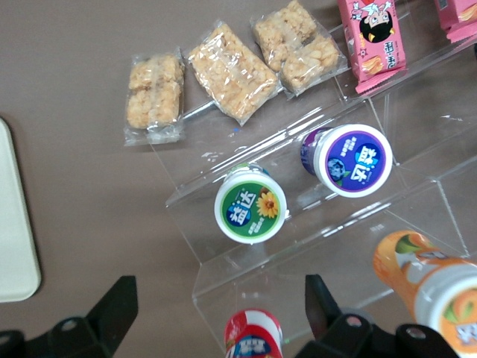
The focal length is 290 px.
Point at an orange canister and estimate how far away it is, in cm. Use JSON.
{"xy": [439, 288], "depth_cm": 16.5}
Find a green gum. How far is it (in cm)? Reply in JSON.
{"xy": [250, 208], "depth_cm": 21.6}
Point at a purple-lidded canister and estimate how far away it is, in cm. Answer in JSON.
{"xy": [352, 159], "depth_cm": 20.9}
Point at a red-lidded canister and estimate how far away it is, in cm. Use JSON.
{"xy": [253, 335], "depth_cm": 21.9}
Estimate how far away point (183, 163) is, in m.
0.381
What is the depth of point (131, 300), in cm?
13.2
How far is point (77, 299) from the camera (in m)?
0.414
